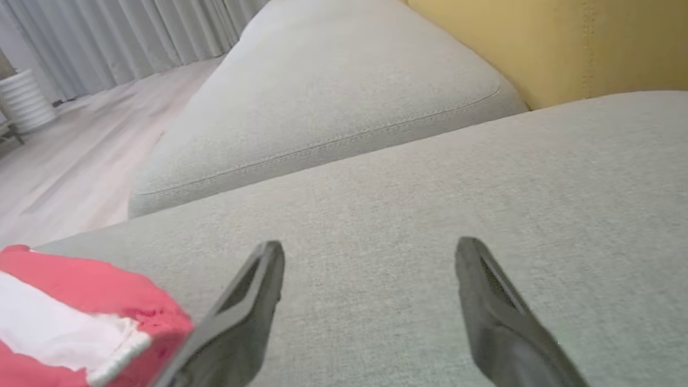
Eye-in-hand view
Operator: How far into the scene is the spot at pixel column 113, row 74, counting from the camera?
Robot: 358.2 cm.
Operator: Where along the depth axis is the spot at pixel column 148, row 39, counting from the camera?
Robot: 349.2 cm.
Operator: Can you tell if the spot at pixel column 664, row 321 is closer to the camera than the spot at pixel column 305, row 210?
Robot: Yep.
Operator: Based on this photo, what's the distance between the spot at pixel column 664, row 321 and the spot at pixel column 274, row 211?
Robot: 24.7 cm.
